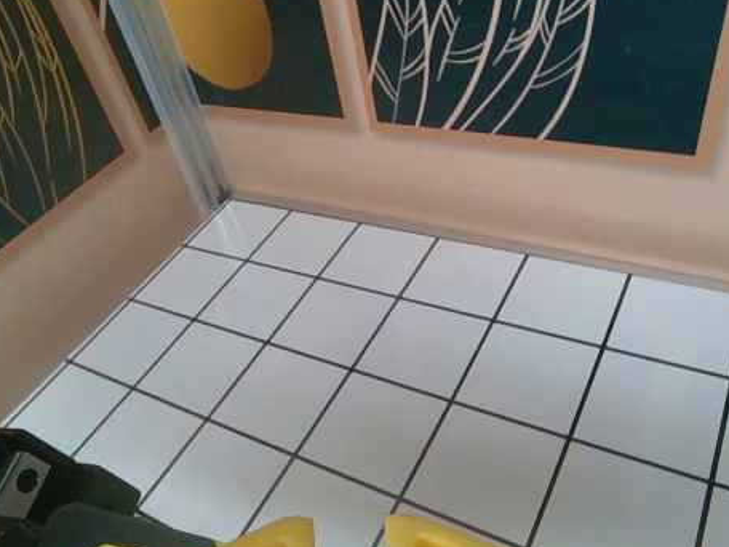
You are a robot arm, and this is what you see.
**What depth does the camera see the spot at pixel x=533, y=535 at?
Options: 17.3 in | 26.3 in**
17.3 in

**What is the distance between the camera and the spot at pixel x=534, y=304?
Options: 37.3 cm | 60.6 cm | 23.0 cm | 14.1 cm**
60.6 cm

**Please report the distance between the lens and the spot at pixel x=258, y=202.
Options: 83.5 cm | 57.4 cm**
83.5 cm

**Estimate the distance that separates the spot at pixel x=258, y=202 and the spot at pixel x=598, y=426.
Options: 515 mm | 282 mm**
515 mm

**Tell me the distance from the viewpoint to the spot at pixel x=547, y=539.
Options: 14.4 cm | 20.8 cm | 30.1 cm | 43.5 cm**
43.5 cm

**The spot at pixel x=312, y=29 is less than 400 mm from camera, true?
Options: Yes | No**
No

